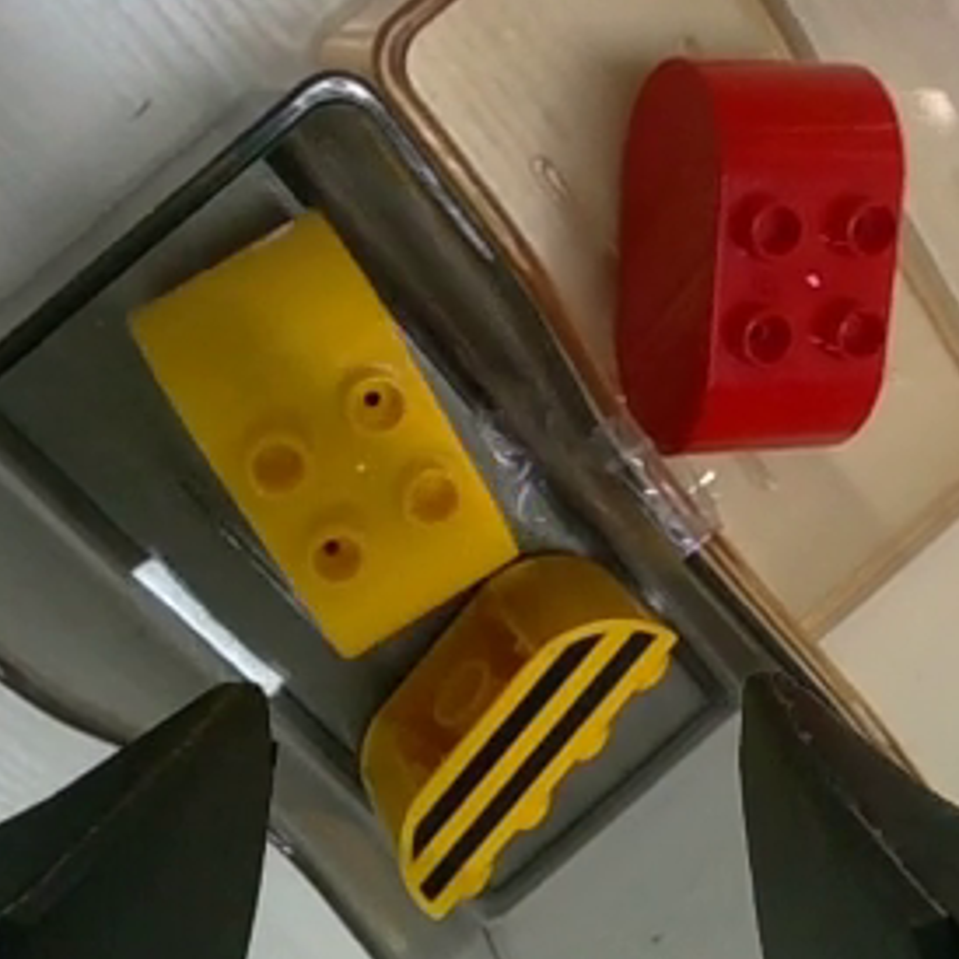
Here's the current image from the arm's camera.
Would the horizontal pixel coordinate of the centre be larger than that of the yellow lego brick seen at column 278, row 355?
Yes
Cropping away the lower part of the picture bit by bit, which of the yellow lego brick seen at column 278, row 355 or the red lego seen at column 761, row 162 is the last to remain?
The red lego
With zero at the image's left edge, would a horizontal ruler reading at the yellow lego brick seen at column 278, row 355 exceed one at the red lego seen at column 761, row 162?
No
